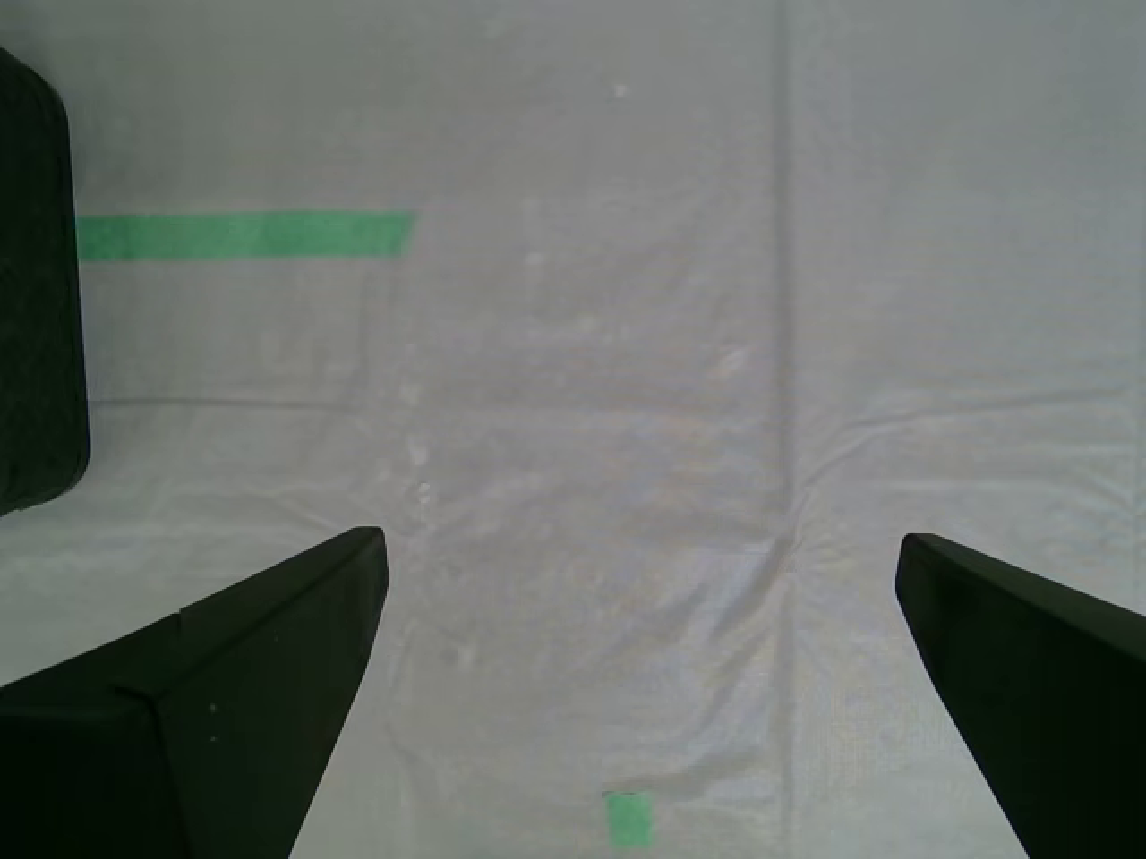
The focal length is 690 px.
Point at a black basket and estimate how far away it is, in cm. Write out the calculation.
Location: (45, 446)
Edges: (44, 83), (44, 501)
Size in pixels = 501 − 83 = 418 px
Physical size ≈ 16.4 cm
Depth = focal length × physical size ÷ size in pixels = 690 × 16.4 ÷ 418 = 27.1 cm
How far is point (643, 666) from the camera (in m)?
0.311
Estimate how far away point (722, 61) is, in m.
0.298
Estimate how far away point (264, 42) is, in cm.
28.3
